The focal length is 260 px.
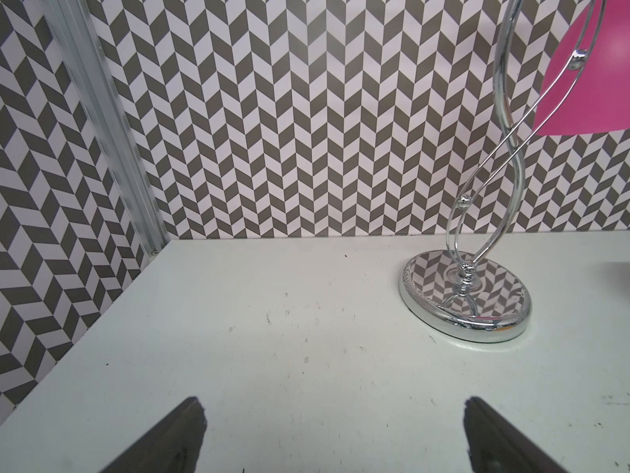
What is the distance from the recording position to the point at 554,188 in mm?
460

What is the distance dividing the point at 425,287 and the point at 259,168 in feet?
0.973

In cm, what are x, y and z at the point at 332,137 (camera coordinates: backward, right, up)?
(-41.9, 2.8, 14.4)

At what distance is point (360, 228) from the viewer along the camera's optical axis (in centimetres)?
48.0

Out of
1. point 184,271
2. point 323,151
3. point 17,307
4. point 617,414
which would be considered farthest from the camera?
point 323,151

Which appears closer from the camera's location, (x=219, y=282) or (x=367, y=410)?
(x=367, y=410)

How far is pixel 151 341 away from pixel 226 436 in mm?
139

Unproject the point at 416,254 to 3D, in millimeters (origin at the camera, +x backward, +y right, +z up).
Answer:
(-401, 154, -26)

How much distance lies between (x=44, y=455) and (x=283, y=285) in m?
0.245

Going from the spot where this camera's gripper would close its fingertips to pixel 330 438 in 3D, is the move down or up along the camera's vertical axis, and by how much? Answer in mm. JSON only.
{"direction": "down", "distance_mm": 91}

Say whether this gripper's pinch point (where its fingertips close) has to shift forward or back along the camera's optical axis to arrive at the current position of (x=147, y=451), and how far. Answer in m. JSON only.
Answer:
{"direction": "back", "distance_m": 0.032}

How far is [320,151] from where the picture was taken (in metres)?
0.426

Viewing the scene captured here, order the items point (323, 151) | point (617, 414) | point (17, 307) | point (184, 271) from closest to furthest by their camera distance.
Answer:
point (617, 414)
point (17, 307)
point (184, 271)
point (323, 151)

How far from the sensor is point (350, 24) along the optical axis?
13.96 inches

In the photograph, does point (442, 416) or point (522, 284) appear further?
point (522, 284)

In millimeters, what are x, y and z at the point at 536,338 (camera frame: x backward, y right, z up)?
(-270, 229, -99)

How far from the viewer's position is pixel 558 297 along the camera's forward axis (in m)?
0.319

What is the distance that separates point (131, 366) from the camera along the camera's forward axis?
0.835ft

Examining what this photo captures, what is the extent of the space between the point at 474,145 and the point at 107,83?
1.759 ft

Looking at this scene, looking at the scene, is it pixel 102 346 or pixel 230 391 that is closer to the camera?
pixel 230 391

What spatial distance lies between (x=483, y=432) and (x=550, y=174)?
53.3 centimetres

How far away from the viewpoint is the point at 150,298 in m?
0.335

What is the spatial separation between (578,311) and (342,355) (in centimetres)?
27.9

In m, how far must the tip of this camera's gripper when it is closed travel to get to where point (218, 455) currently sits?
0.154

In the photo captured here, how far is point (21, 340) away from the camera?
0.266 meters

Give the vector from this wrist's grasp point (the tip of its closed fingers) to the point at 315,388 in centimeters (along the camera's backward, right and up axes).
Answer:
(-13.8, 0.1, -7.2)

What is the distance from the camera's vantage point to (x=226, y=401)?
0.222 meters
